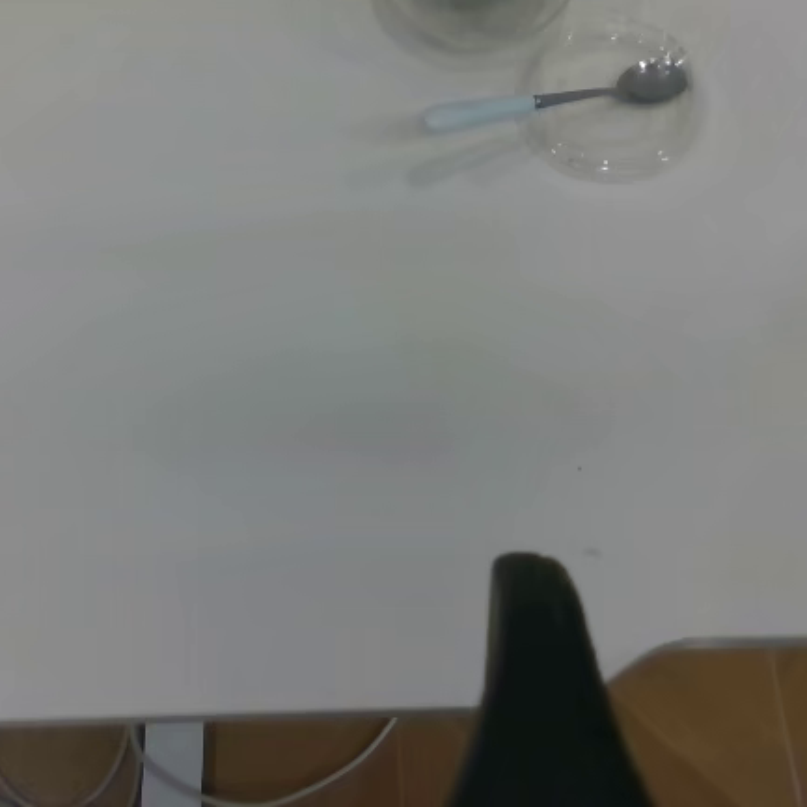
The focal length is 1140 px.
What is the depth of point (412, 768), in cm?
109.2
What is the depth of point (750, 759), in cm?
108.8
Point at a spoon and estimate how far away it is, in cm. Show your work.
Location: (653, 81)
Edge pixels: (429, 129), (686, 74)
Size in pixels = sqrt((686 - 429)^2 + (129 - 74)^2) = 263 px
Actual size ≈ 13.0 cm
Depth = focal length * actual size / size in pixels = 1140 * 13.0 / 263 = 56.3 cm
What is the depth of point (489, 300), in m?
0.523
